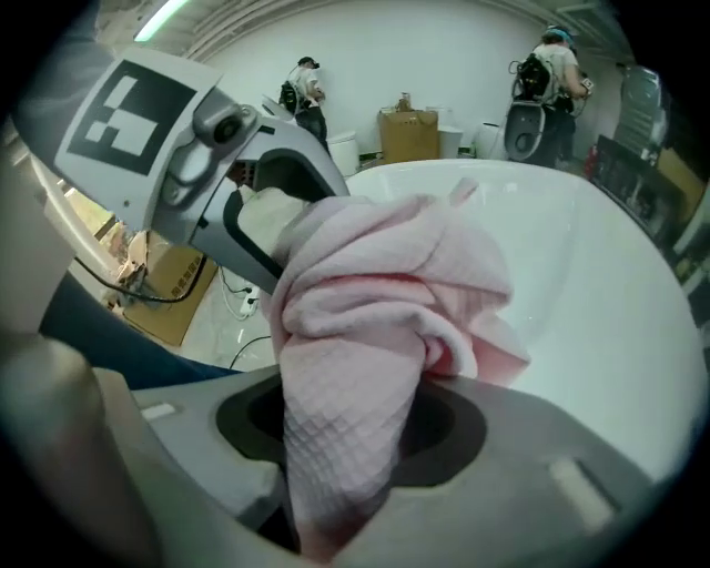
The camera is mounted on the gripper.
Find the real distance, not the image one, between the surface at (394, 133) and the surface at (479, 146). A rough figure will do. Spell it out.
one hundred forty-nine centimetres
The surface at (257, 240) is how far from the surface at (204, 344)? A rough figure will do. Spell it out.
ninety-nine centimetres
depth of the surface at (479, 146)
A rough figure will do. Spell it out.
one hundred seventy centimetres
Which of the surface at (394, 133) or the surface at (254, 300) is the shorter distance from the camera?
the surface at (254, 300)
Tell me how far into the scene the surface at (448, 168) sits, measured from the camera. A rough figure will do. Spell it out.
twenty-eight centimetres
